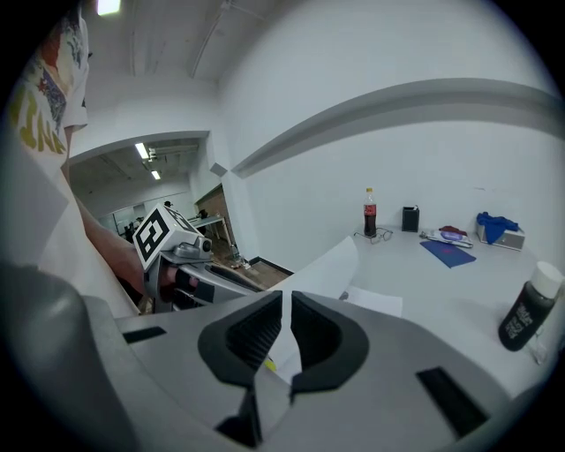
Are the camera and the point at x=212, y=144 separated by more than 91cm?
yes
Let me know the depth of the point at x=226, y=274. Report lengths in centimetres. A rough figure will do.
18
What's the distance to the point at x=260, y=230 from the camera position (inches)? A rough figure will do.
76
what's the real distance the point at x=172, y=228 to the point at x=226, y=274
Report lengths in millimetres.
98
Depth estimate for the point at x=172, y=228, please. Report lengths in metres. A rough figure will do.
0.13
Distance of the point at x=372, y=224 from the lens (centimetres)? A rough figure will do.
61
